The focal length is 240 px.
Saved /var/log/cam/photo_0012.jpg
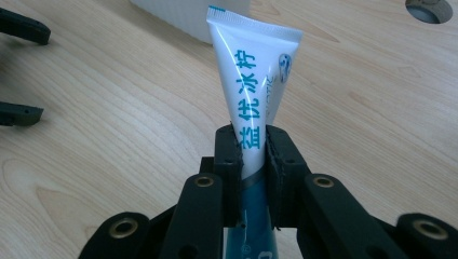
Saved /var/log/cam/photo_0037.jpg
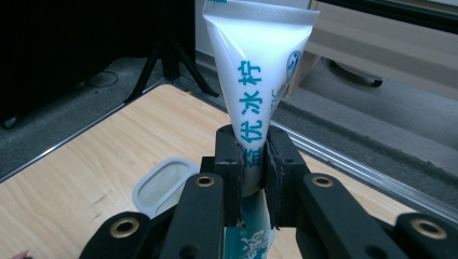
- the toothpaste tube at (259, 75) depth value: 84 millimeters
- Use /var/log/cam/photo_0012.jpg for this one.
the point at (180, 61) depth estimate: 239 millimeters
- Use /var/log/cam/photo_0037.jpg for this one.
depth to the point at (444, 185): 1120 millimeters
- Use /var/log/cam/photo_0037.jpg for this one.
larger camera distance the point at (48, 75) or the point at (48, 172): the point at (48, 75)
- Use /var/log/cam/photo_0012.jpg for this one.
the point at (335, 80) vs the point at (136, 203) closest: the point at (136, 203)
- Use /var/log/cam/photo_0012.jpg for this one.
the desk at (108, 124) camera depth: 212 millimeters
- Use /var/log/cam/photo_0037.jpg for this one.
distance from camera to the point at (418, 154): 1240 millimeters
